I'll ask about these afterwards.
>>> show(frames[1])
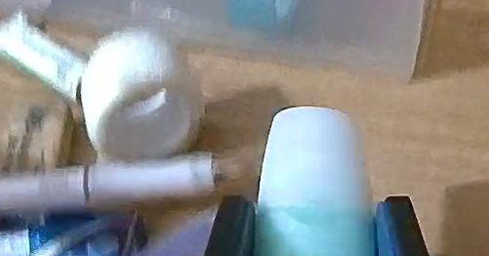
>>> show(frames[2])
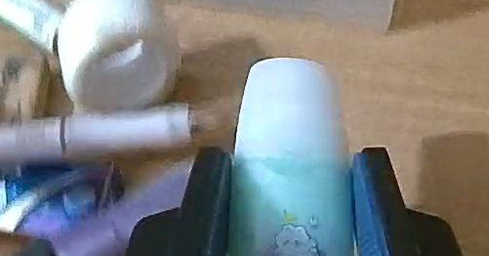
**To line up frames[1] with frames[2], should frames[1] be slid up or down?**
Up

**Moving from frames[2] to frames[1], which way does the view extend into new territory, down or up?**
Up

